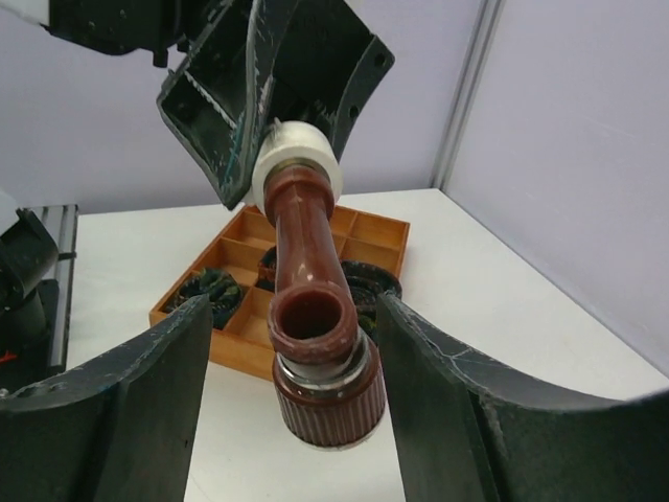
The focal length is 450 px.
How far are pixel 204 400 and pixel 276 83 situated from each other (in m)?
0.348

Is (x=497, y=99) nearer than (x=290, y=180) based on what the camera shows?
No

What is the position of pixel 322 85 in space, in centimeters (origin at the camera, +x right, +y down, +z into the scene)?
(-0.7, -9.1, 24.9)

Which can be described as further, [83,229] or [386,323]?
[83,229]

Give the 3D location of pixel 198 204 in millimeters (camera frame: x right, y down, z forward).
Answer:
(-253, -86, 819)

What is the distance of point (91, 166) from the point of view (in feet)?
2.322

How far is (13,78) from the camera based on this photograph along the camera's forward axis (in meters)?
0.597

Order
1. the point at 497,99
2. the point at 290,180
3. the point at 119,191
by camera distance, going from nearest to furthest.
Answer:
the point at 290,180 → the point at 119,191 → the point at 497,99

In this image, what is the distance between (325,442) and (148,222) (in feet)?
2.211

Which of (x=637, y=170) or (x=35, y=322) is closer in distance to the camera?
(x=35, y=322)

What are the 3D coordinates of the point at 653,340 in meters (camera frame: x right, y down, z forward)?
(0.429, 0.121, 0.642)

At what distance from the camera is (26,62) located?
59.2 cm

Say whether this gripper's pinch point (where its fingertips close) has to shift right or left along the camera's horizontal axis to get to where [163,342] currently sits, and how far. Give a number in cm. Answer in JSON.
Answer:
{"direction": "left", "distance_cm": 2.4}

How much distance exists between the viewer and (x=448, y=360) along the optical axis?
3.62 inches

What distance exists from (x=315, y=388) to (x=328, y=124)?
0.157m

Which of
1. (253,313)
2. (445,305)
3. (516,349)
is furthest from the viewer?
(445,305)

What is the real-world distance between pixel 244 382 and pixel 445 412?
43.8 centimetres

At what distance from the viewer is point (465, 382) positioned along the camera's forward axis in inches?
3.13

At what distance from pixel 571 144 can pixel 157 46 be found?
649 millimetres

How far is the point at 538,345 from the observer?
2.022 feet

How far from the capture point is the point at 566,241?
747 mm

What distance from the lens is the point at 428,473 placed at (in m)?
0.094

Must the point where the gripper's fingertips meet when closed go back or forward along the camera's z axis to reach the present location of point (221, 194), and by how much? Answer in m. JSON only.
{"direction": "forward", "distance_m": 0.034}

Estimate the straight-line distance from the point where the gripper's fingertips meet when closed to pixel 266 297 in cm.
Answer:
40.7

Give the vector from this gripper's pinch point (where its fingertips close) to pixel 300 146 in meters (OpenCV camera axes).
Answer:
(0.001, -0.057, 0.025)

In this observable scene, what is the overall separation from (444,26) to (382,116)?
0.599 feet

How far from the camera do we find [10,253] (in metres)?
0.395
